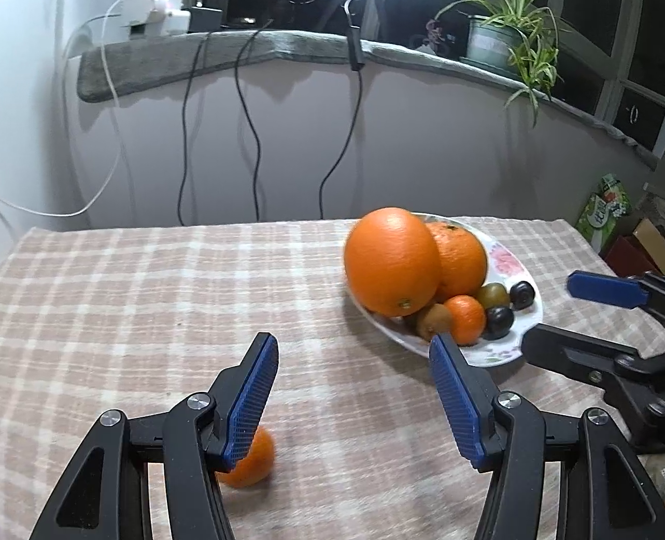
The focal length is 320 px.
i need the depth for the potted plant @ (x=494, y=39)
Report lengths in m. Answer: About 0.425 m
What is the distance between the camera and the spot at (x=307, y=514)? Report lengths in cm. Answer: About 13.4 cm
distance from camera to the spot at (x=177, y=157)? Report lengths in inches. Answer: About 16.9 in
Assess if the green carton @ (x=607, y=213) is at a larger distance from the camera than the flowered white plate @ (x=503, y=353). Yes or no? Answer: Yes
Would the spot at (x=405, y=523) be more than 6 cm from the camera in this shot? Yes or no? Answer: Yes
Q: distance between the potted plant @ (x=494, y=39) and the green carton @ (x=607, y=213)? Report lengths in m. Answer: About 0.549 m
